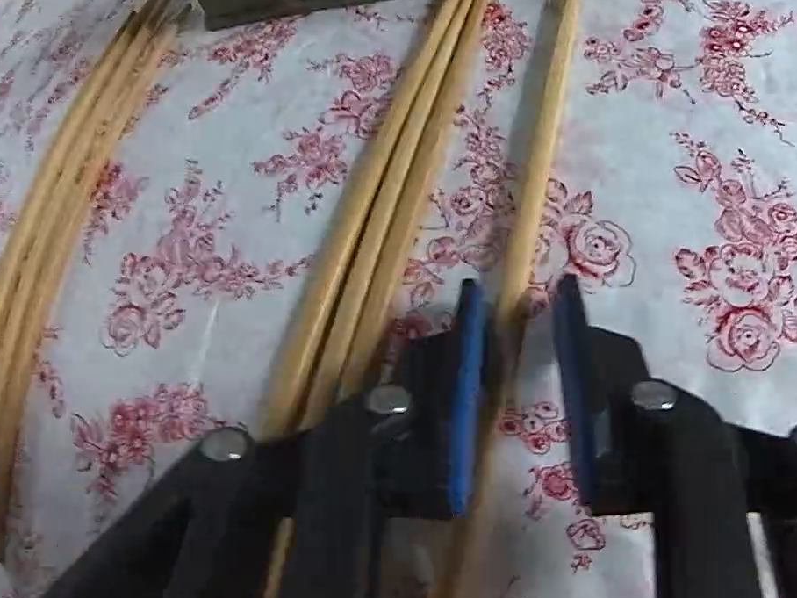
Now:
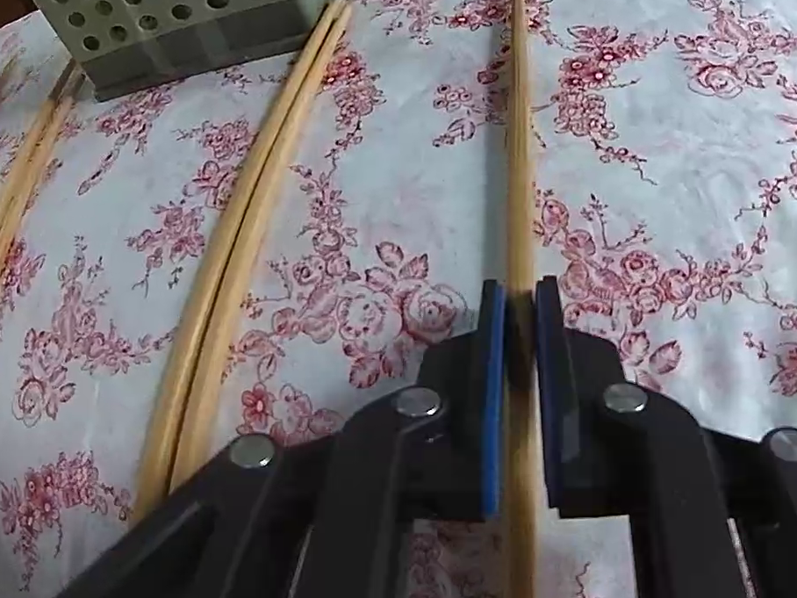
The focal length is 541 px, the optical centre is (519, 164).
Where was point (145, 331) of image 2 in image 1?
[275, 256]
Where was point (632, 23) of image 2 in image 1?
[761, 1]
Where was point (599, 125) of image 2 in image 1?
[740, 88]
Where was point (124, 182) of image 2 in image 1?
[246, 108]
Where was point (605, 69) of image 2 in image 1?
[741, 40]
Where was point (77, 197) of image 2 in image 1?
[188, 122]
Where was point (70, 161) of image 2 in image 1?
[177, 87]
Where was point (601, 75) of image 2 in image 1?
[739, 45]
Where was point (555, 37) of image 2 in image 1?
[692, 5]
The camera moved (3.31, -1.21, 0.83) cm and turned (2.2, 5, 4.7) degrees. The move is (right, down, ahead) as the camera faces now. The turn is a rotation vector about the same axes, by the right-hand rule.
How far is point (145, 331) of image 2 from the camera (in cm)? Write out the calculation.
In image 1: (275, 256)
Lens distortion: too large to triangulate
Depth: about 13.1 cm
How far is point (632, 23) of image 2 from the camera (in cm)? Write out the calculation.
In image 1: (761, 1)
Lens distortion: too large to triangulate
Depth: about 20.5 cm
